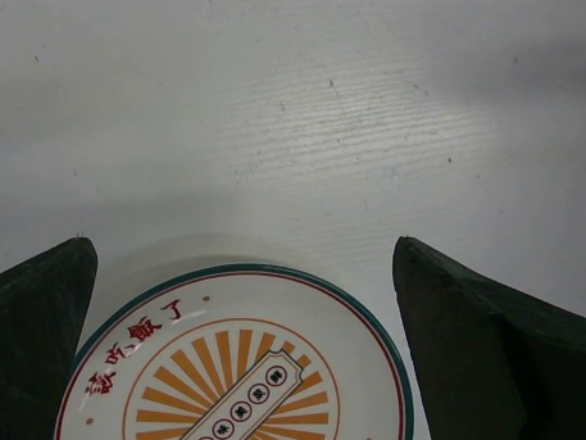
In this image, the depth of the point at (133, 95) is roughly 24.9 centimetres.
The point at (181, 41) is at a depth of 25.1 centimetres.
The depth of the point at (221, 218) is 27.0 centimetres.
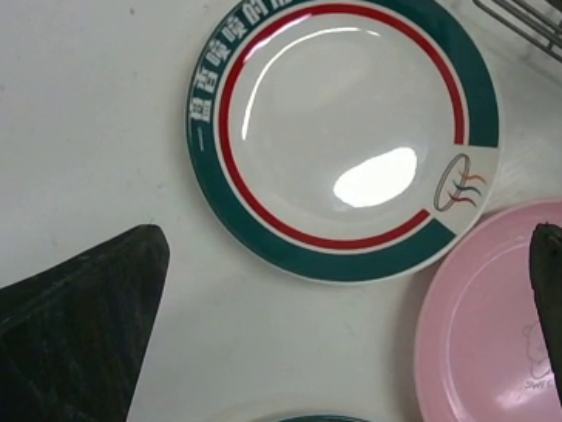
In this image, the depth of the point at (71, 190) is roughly 37.4 centimetres.
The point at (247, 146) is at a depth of 38.1 centimetres.
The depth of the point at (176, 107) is 38.0 centimetres.
